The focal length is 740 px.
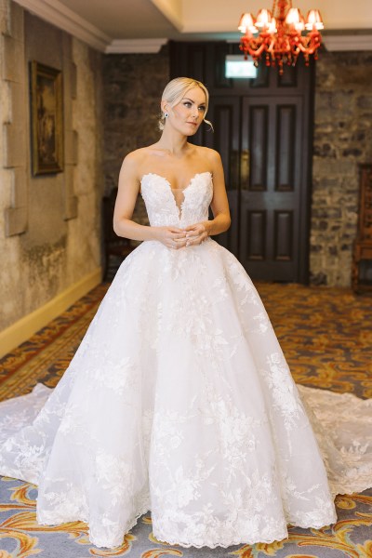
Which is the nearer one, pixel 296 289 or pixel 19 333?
pixel 19 333

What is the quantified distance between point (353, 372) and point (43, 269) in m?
3.07

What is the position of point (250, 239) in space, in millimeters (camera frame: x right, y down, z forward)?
(808, -494, 9203)

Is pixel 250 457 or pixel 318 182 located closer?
pixel 250 457

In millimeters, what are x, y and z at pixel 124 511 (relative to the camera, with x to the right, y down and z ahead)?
(-245, 919, 2916)

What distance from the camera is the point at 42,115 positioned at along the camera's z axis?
672 centimetres

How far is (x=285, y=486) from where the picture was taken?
3.06m

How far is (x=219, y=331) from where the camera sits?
3.05 meters

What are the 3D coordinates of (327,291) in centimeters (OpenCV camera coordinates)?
(169, 15, 880)

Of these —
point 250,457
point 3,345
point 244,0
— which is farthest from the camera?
point 244,0

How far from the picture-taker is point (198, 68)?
8.91 m

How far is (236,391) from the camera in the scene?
296 centimetres

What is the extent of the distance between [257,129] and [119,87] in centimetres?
176

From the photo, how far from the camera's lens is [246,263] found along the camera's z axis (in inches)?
364

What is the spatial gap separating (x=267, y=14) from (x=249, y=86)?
2.39 meters

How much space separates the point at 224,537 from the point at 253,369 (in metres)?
0.66

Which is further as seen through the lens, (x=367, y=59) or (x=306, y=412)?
(x=367, y=59)

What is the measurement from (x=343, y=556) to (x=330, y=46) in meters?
6.91

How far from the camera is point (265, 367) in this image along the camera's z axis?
3.16 m

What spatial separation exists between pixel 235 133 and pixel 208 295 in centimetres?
619

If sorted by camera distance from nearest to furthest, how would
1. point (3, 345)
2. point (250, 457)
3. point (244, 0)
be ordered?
point (250, 457)
point (3, 345)
point (244, 0)

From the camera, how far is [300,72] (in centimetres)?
882

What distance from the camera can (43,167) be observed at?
6750 millimetres
